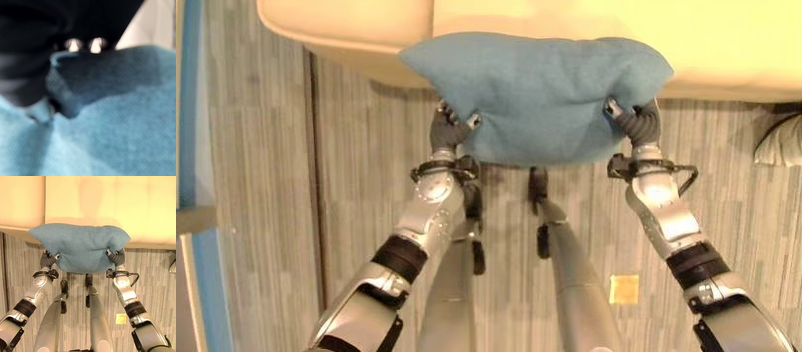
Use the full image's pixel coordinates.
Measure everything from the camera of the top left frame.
depth reading for pixel <62, 126>:
10.9 cm
pixel <36, 85> camera depth:
6.7 cm
pixel <156, 60> depth (from camera):
10.8 cm
pixel <131, 130> distance to camera:
10.4 cm
viewer distance to pixel <74, 27>:
7.3 cm
pixel <106, 169> distance to camera:
10.4 cm
pixel <36, 85> / pixel <62, 126> distance:
5.7 cm
sensor-to-pixel <13, 145> distance:
8.8 cm
